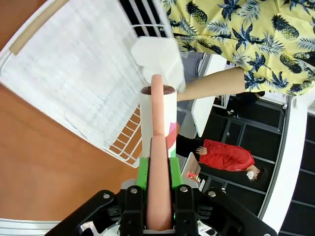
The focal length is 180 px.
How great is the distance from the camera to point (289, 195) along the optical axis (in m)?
3.06

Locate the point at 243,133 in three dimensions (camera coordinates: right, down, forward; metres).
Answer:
(2.441, 0.359, 4.628)

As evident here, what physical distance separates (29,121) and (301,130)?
5.11 meters

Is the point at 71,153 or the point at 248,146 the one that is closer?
the point at 71,153

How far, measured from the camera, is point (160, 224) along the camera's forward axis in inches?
3.65

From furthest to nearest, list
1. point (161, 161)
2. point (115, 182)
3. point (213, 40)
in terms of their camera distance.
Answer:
point (115, 182)
point (213, 40)
point (161, 161)

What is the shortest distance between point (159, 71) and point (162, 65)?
0.84 inches

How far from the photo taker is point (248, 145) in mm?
4437

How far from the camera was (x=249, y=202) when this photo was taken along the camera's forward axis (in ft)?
12.03

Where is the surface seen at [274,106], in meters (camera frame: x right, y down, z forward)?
(3.476, -0.410, 4.503)

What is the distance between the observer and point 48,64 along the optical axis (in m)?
0.31

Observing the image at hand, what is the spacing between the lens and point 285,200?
3.05 meters

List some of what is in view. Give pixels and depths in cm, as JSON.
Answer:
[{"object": "rack", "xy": [64, 83], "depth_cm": 36.5}, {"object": "roller", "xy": [158, 118], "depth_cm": 16.5}]

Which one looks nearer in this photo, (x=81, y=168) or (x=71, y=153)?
(x=71, y=153)

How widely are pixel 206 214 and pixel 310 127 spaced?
211.18 inches

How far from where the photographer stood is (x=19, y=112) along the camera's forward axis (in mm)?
281

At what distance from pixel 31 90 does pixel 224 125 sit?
5204mm

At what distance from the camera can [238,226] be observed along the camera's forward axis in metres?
0.08
